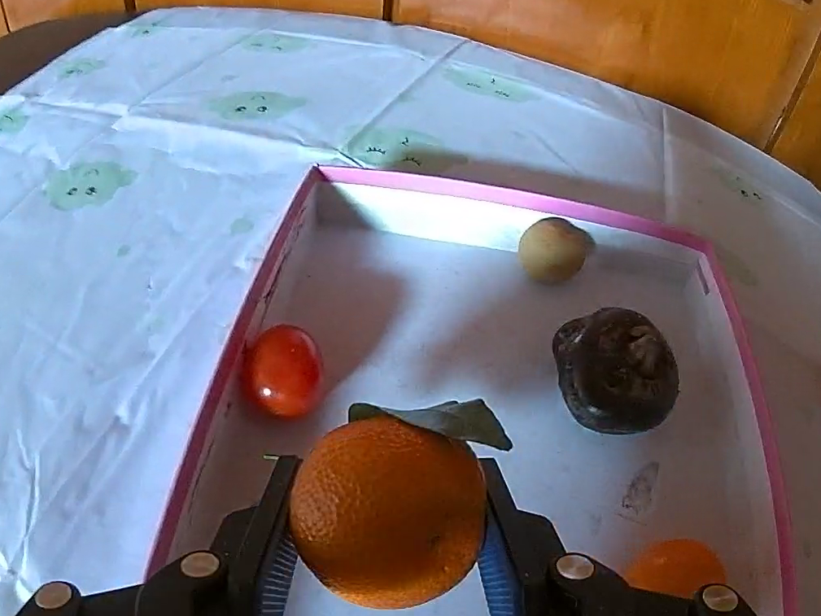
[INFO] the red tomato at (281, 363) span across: 2.5 centimetres.
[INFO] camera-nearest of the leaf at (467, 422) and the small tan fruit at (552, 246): The leaf.
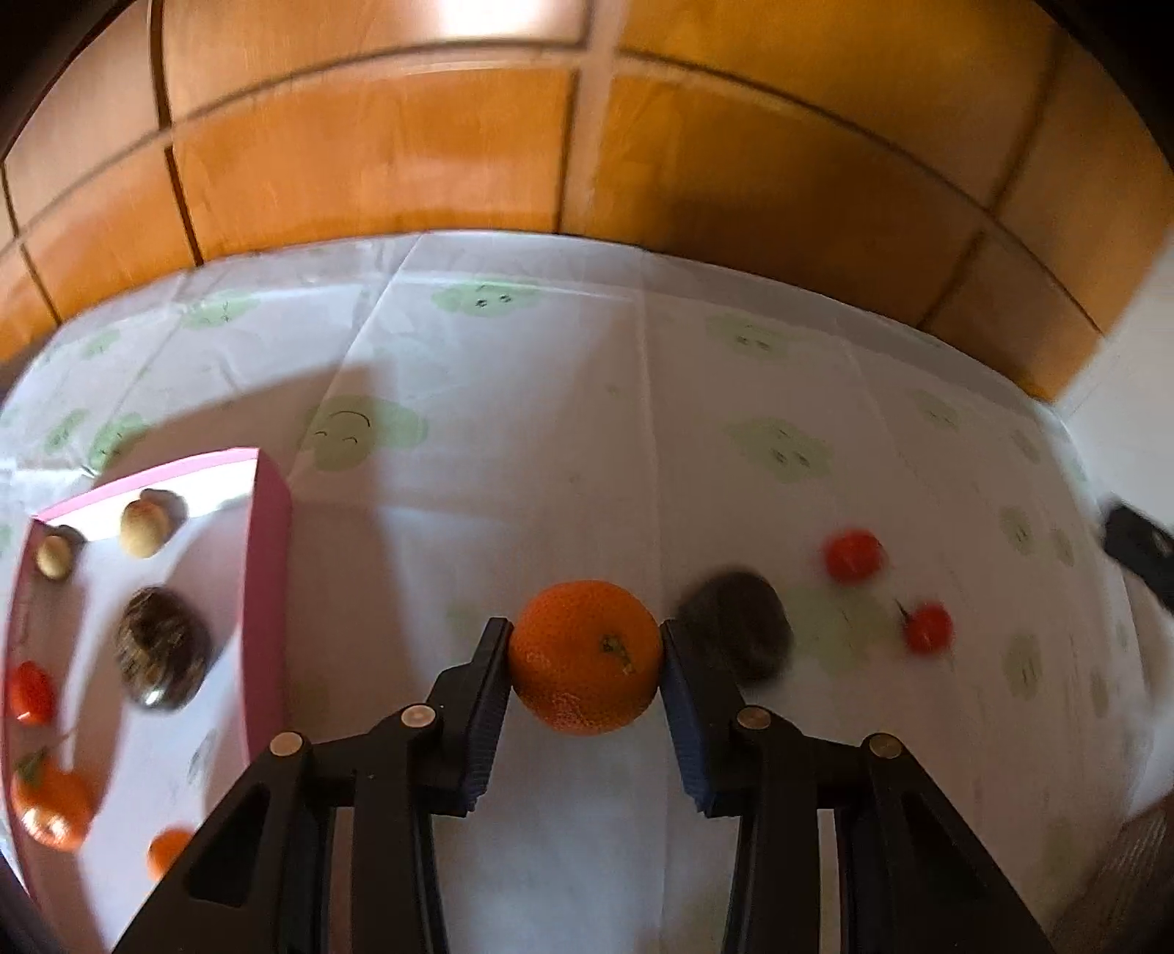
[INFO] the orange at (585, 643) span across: 3.4 centimetres.
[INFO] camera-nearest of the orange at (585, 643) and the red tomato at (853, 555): The orange.
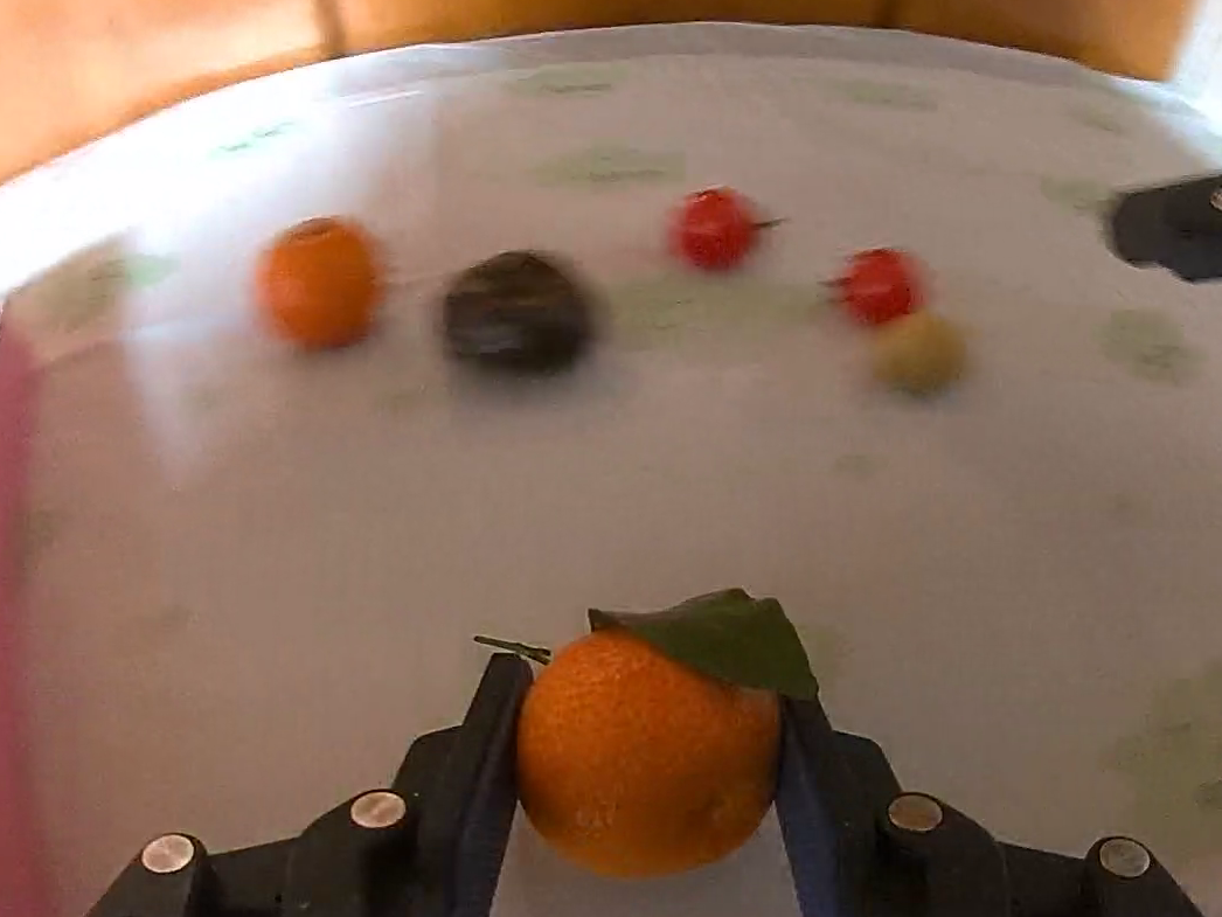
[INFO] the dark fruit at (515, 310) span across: 3.9 centimetres.
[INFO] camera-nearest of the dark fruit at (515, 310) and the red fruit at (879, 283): The dark fruit.
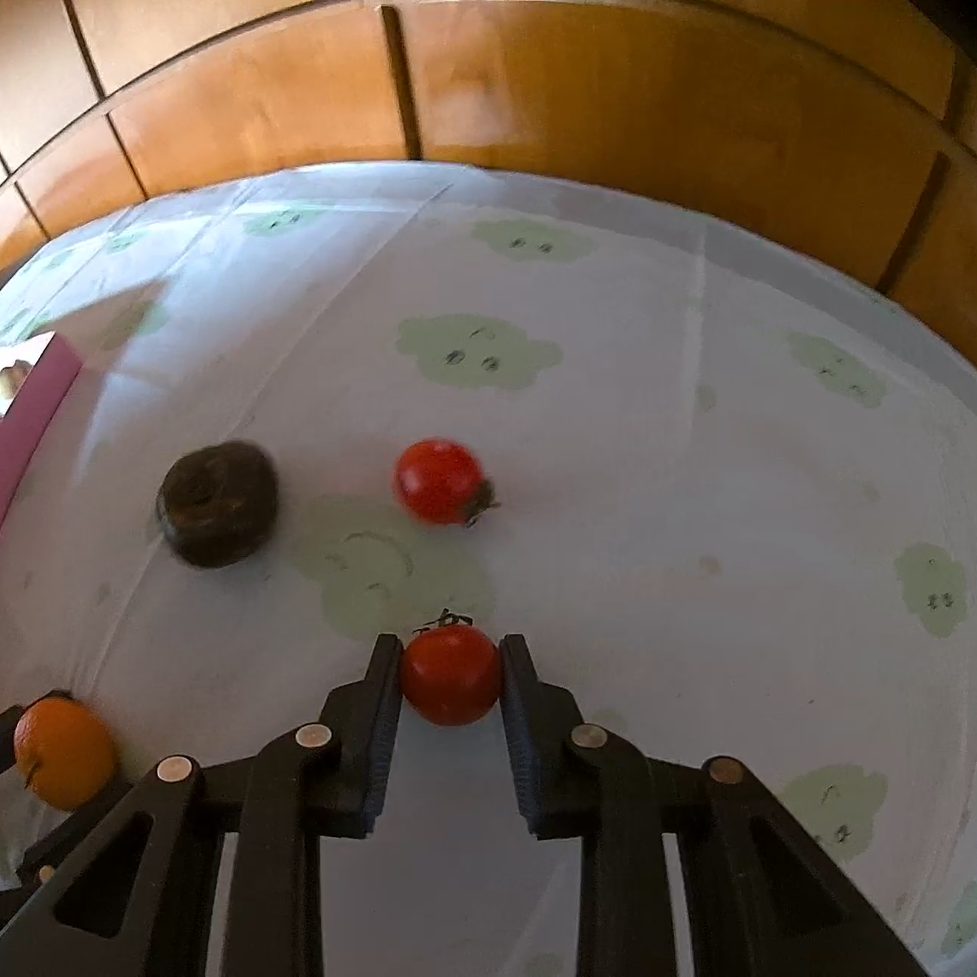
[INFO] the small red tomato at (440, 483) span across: 2.5 centimetres.
